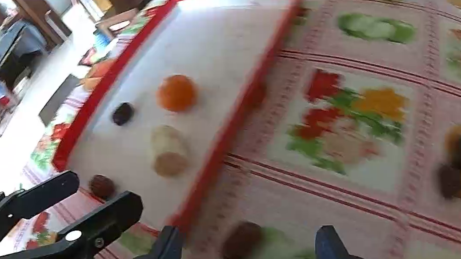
If the robot picked up the pale banana chunk, it would carry it to the dark date near (242, 240) by moving it to the right in the frame.
Horizontal move in the image needed to bring the dark date near (242, 240) to the reddish date near (102, 185): left.
Left/right direction to push the red-rimmed white tray near (241, 119) to the pale banana chunk: left.
The reddish date near (102, 185) is the target; the vertical direction the dark date near (242, 240) needs to travel in the image is up.
Toward the dark date near (242, 240), the pale banana chunk must move in the image in this vertical direction: down.
